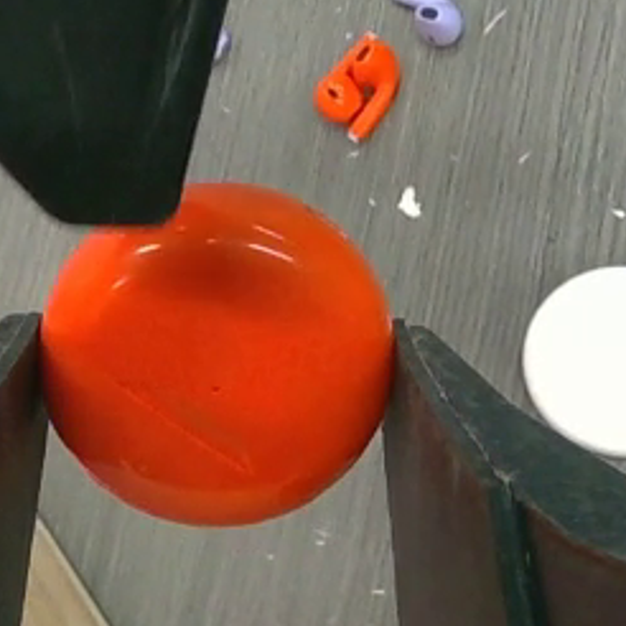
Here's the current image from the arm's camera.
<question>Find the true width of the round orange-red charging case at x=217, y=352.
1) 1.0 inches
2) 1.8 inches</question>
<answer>2</answer>
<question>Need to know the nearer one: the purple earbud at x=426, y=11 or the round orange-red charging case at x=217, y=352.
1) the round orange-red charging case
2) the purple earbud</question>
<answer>1</answer>
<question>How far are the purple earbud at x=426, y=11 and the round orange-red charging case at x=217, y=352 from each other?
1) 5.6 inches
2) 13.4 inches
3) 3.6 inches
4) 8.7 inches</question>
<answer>4</answer>
